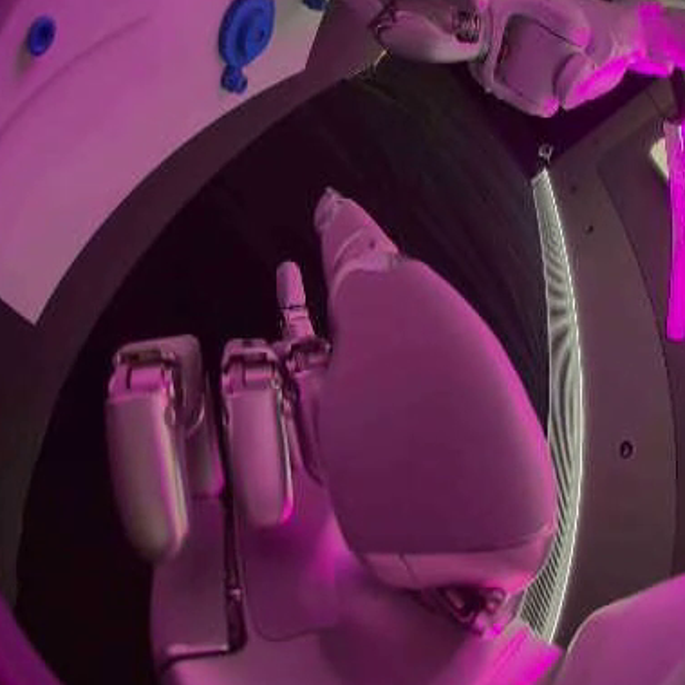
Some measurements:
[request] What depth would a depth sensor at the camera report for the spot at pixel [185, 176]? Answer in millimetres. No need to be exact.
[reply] 219
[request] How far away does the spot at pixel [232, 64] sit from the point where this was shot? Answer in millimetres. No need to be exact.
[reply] 144
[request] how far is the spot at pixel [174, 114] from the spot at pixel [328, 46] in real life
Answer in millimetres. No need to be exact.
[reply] 293
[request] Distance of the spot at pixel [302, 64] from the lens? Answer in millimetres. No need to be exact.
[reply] 250
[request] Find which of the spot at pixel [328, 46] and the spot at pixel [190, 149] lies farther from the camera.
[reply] spot at pixel [328, 46]
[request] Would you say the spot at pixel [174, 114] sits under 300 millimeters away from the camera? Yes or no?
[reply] Yes
